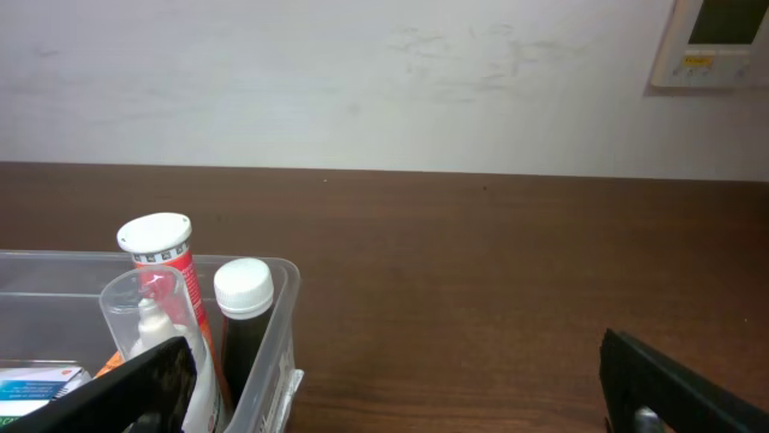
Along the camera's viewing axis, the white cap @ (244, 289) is 20cm out.
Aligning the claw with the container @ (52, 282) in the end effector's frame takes 24cm left and 9cm down.
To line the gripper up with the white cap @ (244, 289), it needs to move 7cm left.
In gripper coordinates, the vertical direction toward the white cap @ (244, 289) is down.
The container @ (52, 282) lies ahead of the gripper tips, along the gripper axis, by 16cm.
